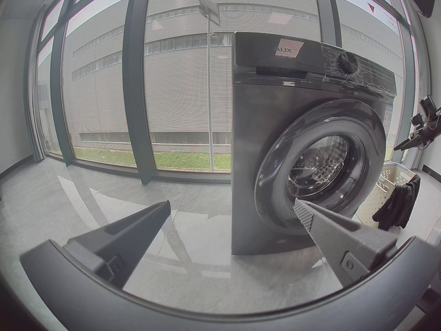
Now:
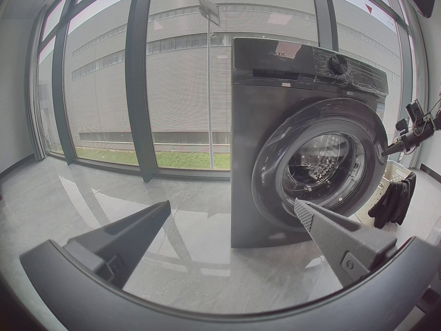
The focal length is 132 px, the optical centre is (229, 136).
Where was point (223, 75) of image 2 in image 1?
[223, 75]
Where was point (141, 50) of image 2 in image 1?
[139, 50]
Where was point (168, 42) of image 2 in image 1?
[168, 42]
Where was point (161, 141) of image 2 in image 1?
[161, 141]
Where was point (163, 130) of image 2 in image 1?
[163, 130]
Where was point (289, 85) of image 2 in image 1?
[294, 84]
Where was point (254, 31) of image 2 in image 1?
[255, 31]
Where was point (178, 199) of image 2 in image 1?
[177, 203]
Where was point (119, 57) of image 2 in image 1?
[119, 57]
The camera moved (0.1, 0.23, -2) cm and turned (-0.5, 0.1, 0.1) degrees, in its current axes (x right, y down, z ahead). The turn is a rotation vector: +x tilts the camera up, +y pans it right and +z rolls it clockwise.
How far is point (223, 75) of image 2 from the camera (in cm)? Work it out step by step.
Same point in image 1: (223, 75)
Lens distortion: small
Corrected for the turn = (223, 75) rotated by (0.5, -0.1, -0.1) degrees = (223, 74)
Shift in y = 74 - 75 = -1 px, too small to triangulate
Depth: about 90.8 cm
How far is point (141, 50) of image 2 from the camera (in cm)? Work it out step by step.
Same point in image 1: (139, 50)
Lens distortion: too large to triangulate
Depth: about 80.1 cm
